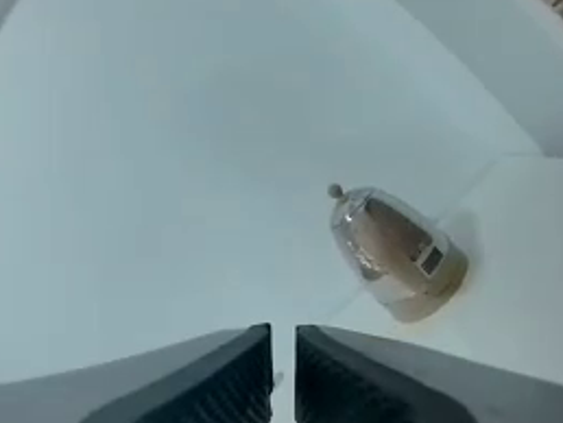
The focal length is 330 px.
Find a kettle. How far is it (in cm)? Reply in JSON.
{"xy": [398, 249], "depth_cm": 43.3}
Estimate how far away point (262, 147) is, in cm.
72.7
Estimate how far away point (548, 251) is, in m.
0.328
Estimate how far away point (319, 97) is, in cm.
69.5
